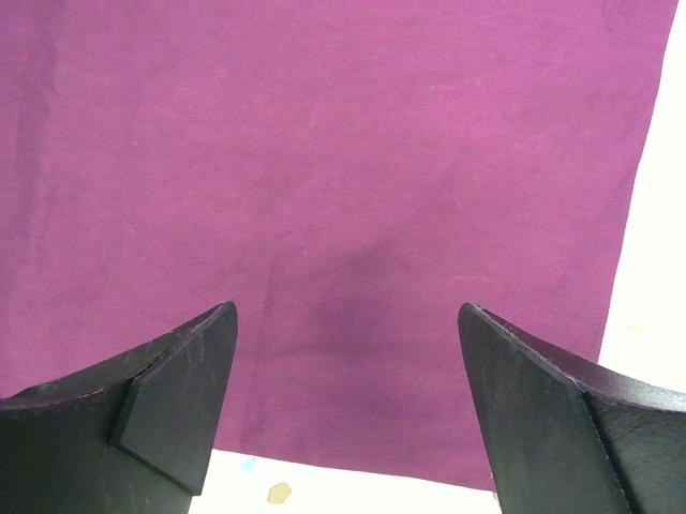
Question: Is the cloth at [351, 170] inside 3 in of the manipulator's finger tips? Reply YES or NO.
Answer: NO

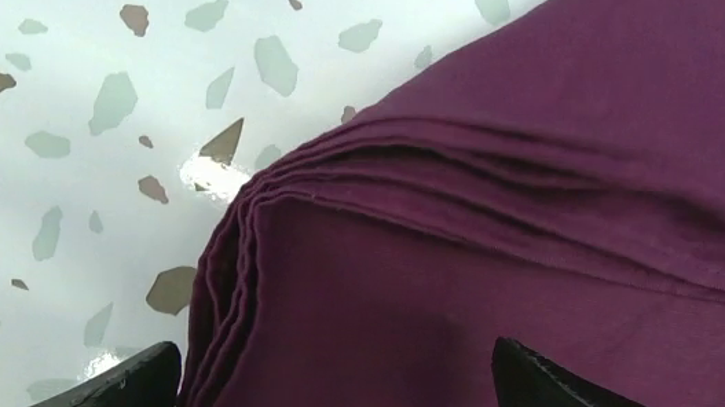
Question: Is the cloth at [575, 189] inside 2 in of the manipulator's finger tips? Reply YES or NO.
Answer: NO

